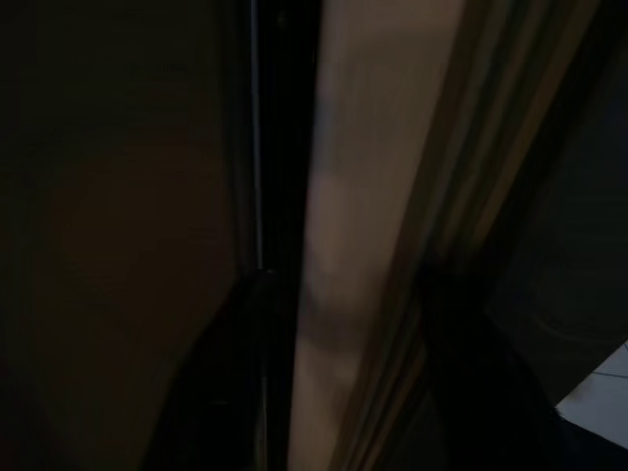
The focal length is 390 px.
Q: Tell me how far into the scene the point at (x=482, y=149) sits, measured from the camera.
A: 3.0 in
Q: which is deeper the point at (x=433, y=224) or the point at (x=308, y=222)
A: The point at (x=308, y=222)
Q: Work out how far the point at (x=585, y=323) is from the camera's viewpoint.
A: 3.5 in
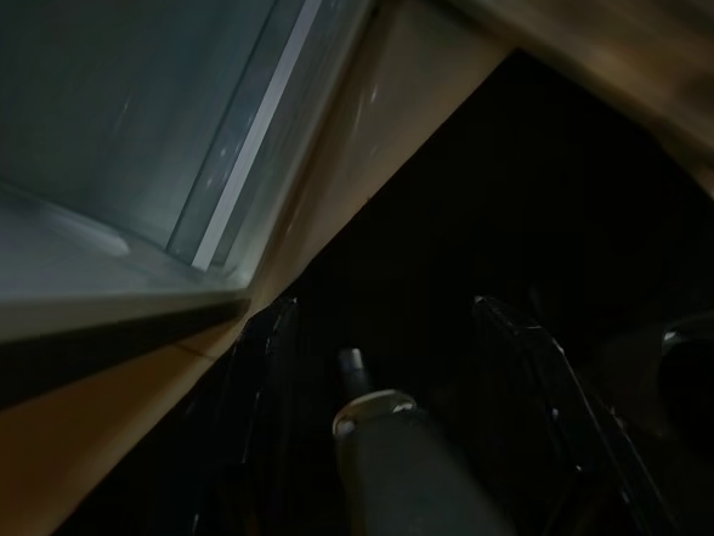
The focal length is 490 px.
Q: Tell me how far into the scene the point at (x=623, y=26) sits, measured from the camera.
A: 19.8 in
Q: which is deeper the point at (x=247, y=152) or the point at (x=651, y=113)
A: The point at (x=651, y=113)
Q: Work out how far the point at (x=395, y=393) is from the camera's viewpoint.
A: 14.5 in
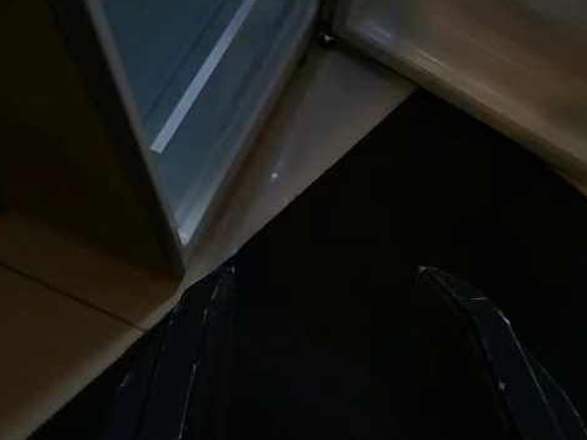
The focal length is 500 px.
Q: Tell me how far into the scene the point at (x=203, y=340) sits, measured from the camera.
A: 3.1 in
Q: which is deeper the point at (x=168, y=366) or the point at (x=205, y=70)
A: The point at (x=205, y=70)
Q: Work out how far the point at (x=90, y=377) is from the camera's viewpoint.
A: 25.1 in
